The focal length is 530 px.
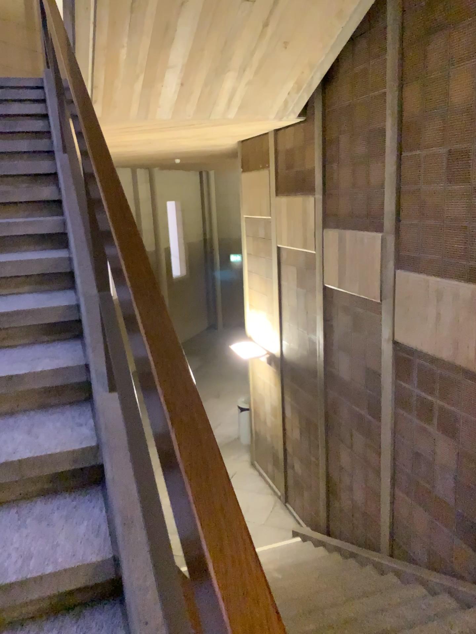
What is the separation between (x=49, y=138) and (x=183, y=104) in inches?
69.5

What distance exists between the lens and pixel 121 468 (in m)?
1.31

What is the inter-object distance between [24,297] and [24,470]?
814mm

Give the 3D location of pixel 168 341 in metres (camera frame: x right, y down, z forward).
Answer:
(-0.09, 0.04, 0.70)

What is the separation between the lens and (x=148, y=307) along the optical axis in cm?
76

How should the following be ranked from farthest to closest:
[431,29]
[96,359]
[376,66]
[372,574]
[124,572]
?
[372,574] > [376,66] > [431,29] > [96,359] > [124,572]

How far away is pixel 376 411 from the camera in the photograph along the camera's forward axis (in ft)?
15.9

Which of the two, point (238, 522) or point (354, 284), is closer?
point (238, 522)

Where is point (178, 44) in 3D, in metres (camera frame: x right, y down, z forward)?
(-0.45, -2.03, 4.04)

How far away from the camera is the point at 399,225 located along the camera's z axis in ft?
13.7

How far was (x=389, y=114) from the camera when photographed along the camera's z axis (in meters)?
4.05

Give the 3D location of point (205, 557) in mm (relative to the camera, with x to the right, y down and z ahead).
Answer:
(-29, 228, 487)

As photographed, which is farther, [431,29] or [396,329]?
[396,329]

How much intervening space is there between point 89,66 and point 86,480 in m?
3.53

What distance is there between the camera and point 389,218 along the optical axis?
425 centimetres

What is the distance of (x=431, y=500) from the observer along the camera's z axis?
415cm

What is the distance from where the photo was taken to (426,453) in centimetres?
417

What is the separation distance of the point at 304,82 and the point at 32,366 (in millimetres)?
3948

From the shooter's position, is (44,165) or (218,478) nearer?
(218,478)

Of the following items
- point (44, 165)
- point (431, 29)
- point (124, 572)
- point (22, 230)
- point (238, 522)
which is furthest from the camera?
point (431, 29)

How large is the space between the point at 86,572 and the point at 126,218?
0.96 metres

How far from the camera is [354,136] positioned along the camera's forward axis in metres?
4.60

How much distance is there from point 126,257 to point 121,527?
0.77 metres
